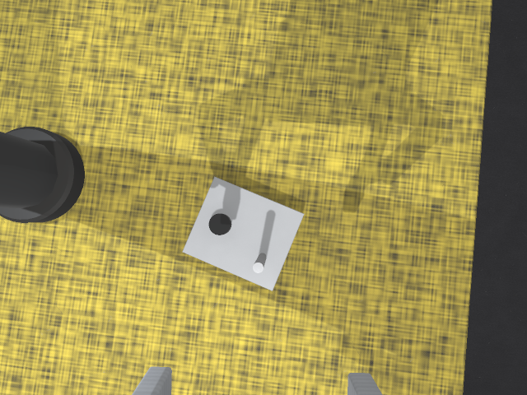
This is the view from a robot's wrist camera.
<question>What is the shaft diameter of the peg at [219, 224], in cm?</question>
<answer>1.9 centimetres</answer>
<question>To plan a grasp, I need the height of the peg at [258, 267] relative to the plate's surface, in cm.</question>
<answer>6.5 centimetres</answer>
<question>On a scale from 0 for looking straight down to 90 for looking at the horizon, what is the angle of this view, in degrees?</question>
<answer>5°</answer>
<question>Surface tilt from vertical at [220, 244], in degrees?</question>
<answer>90°</answer>
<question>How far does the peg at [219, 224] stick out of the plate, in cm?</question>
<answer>0.8 centimetres</answer>
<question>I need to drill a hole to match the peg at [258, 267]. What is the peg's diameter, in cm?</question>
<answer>0.7 centimetres</answer>
